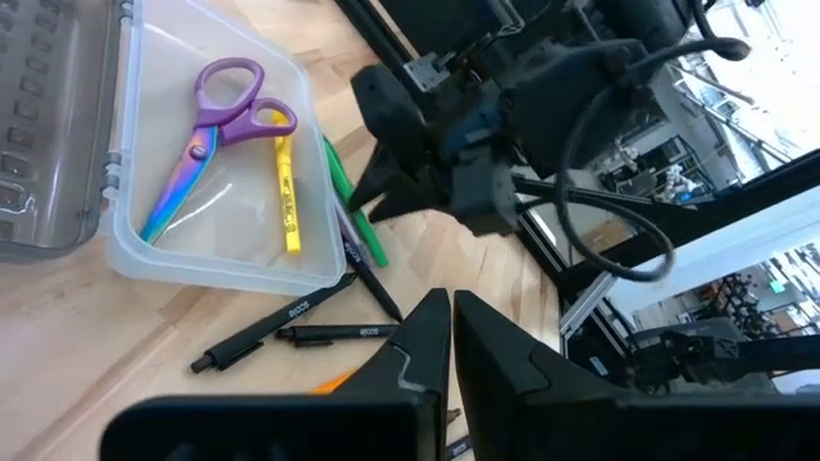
**Question:** Q: lateral offset of the yellow marker at (287, 186) from the end effector's fingertips. (in centimeters) Return JSON. Count right as positive.
**Answer:** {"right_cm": -10.7}

**Question:** Tell me whether the jaws would still fall short of the yellow marker at (287, 186) once pushed 12cm along their axis. Return JSON.
**Answer:** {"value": true}

